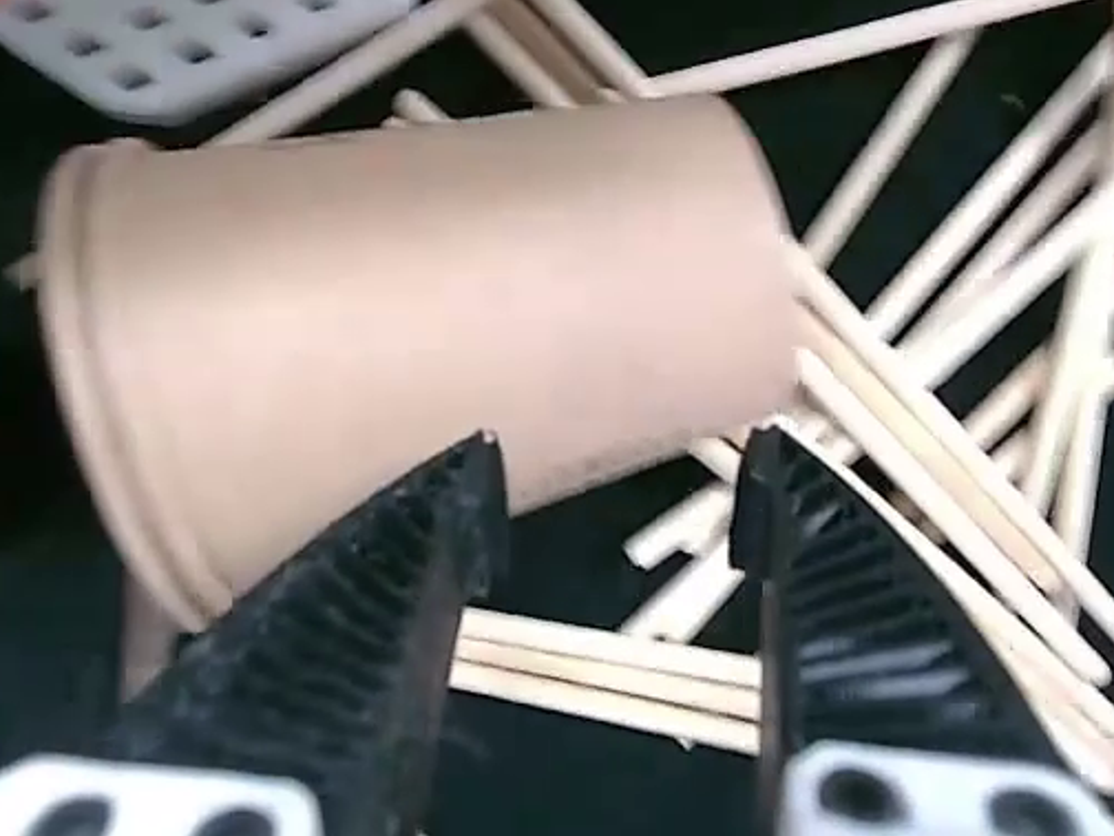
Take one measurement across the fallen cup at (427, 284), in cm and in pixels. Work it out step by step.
True size ~ 9.7 cm
Edge pixels: (64, 415), (766, 162)
Apparent size = sqrt((766 - 64)**2 + (415 - 162)**2) = 746 px
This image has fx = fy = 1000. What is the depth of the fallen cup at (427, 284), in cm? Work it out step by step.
Depth = focal length * true size / apparent size = 1000 * 9.7 / 746 = 13.0 cm
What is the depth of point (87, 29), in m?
0.160
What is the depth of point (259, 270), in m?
0.126
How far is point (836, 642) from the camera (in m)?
0.096
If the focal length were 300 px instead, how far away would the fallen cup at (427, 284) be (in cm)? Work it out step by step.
Depth = focal length * true size / apparent size = 300 * 9.7 / 746 = 3.9 cm
